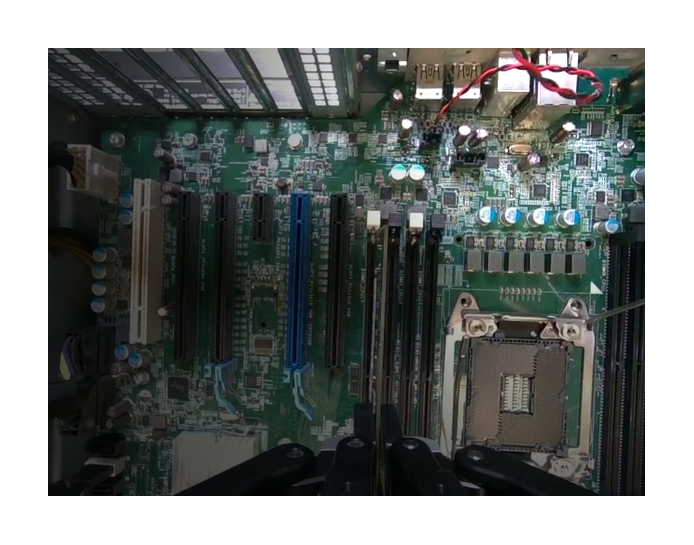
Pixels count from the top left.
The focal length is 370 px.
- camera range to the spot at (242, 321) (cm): 20.1
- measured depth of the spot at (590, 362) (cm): 18.9
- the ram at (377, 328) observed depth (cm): 19.5
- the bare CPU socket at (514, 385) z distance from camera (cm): 19.1
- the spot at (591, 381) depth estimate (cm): 18.9
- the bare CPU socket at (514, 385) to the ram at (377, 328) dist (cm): 7.8
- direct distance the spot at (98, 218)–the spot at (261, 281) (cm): 10.1
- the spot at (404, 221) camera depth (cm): 19.4
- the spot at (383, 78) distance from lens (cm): 18.4
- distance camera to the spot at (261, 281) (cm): 20.1
